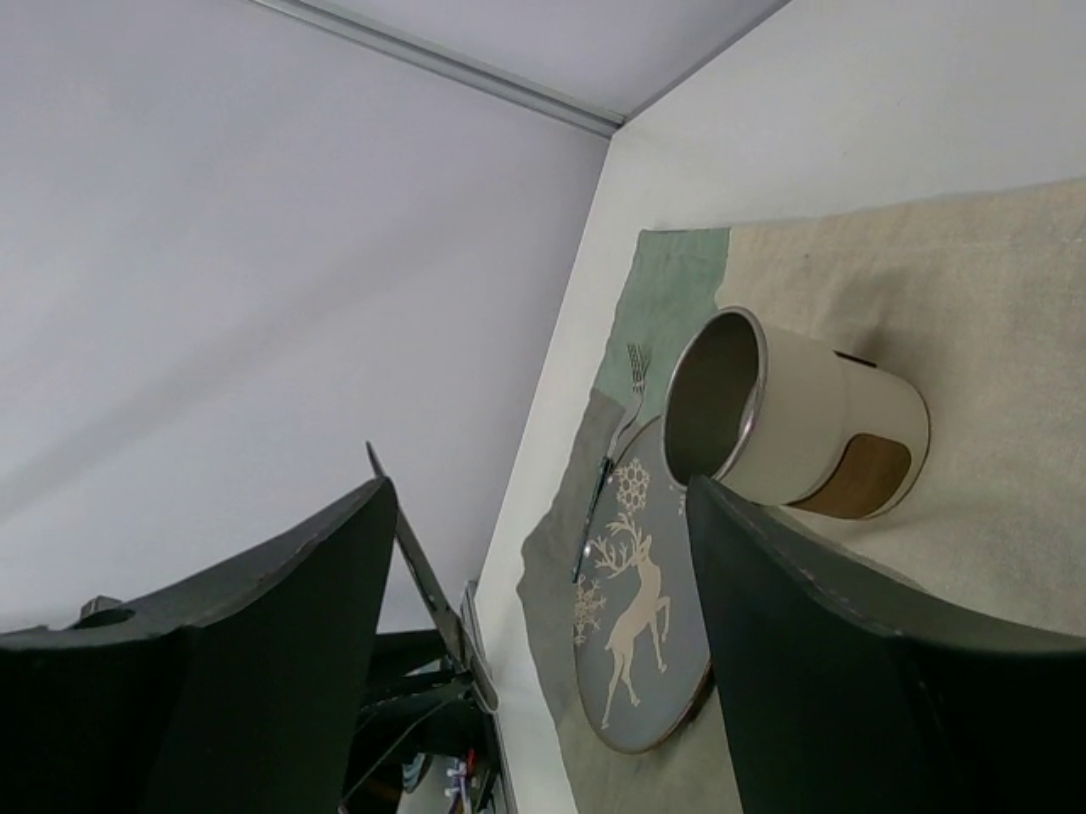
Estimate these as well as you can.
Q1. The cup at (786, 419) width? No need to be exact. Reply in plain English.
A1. Width-wise, the cup at (786, 419) comes in at 6 cm.

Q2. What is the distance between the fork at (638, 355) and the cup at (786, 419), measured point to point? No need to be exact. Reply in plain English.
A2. Taking depth into account, the fork at (638, 355) and the cup at (786, 419) are 34 cm apart.

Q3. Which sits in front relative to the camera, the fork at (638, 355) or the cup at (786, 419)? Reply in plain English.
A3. In this photo, of the fork at (638, 355) and the cup at (786, 419), the one closer to the camera is the cup.

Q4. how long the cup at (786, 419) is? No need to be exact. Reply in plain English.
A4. Based on the photo, the length of the cup at (786, 419) is estimated at 11 cm.

